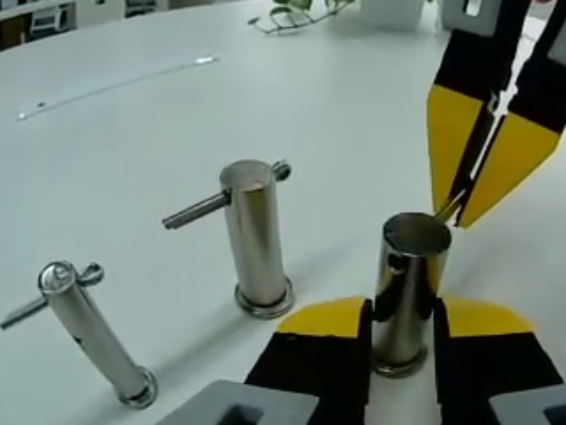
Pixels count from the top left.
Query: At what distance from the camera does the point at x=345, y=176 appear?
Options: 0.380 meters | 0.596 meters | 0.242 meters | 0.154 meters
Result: 0.242 meters
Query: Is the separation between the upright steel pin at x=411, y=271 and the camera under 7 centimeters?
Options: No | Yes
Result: No
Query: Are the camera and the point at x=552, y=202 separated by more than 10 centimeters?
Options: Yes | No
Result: Yes
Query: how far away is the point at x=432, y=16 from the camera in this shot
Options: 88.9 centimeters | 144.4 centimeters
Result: 88.9 centimeters
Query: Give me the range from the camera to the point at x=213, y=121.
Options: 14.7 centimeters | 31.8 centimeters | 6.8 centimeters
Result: 31.8 centimeters
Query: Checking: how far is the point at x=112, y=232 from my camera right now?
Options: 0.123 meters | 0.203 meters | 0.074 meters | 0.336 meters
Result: 0.203 meters
